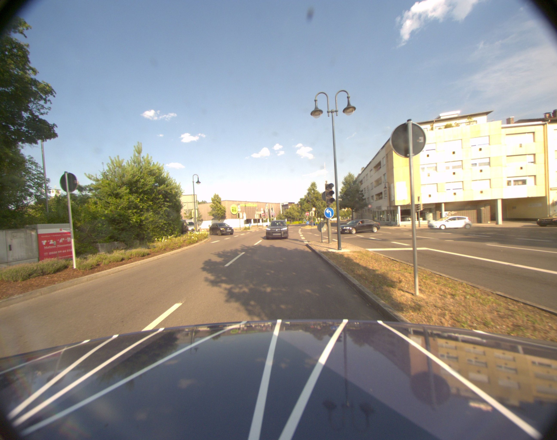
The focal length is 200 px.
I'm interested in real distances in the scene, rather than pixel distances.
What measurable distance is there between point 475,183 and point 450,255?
26493mm

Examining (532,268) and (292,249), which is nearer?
(532,268)

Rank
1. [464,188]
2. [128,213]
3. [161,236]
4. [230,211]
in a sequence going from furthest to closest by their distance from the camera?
[230,211]
[464,188]
[161,236]
[128,213]

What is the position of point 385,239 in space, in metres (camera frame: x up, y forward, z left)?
(-1.26, 14.46, -7.82)

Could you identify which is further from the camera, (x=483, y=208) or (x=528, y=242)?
(x=483, y=208)

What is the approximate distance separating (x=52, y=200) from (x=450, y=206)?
41.7 meters

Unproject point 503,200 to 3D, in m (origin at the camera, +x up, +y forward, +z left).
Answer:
(3.39, 30.11, -34.44)

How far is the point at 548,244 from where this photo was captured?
9720 mm

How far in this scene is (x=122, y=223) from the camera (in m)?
11.7

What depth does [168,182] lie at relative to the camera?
16773 millimetres

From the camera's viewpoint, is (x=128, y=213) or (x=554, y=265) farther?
(x=128, y=213)

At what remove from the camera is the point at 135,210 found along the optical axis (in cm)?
1307

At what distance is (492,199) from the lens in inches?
1162

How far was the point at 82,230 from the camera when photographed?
10409 millimetres

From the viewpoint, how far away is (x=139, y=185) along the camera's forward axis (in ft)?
40.9

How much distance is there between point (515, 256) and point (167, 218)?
21530 millimetres

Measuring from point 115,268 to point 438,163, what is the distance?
34937 mm

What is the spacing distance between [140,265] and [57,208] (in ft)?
31.0

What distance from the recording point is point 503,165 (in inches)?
1001

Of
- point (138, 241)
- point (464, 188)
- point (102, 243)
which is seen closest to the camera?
point (102, 243)

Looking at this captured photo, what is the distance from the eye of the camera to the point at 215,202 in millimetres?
53994

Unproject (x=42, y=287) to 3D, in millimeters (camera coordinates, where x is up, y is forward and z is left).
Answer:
(-1642, 4923, 5969)

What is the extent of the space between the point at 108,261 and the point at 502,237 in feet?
71.8
